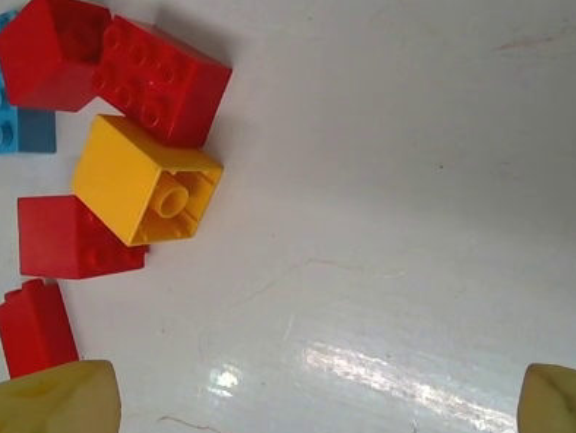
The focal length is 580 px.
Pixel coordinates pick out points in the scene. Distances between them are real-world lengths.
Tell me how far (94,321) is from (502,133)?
192 millimetres

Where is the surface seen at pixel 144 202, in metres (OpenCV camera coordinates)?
(-0.048, -0.005, 0.193)

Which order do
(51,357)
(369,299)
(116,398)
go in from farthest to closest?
1. (51,357)
2. (369,299)
3. (116,398)

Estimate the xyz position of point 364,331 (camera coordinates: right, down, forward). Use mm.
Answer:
(25, 36, 184)

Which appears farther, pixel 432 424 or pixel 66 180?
pixel 66 180

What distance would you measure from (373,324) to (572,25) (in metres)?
0.103

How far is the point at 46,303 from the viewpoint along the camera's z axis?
0.267 metres

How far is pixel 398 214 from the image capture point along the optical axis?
175 mm

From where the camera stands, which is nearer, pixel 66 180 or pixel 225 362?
pixel 225 362

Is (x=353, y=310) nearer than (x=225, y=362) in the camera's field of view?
Yes

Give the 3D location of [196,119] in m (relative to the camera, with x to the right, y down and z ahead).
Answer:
(-0.033, -0.035, 0.208)

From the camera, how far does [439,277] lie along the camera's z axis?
0.169 meters

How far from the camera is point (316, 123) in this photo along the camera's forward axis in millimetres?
190

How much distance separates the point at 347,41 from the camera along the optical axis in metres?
0.182

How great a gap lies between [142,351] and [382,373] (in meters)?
0.110

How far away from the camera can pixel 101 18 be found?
0.788 feet

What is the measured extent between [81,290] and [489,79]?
0.199 metres

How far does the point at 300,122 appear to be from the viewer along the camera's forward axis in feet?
0.635

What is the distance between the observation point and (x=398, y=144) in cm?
17.4

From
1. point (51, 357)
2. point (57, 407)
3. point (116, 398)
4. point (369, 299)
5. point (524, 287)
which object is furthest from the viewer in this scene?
point (51, 357)

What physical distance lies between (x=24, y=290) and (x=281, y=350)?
0.437 feet

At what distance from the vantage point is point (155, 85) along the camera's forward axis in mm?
203

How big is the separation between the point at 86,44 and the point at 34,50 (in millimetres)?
20
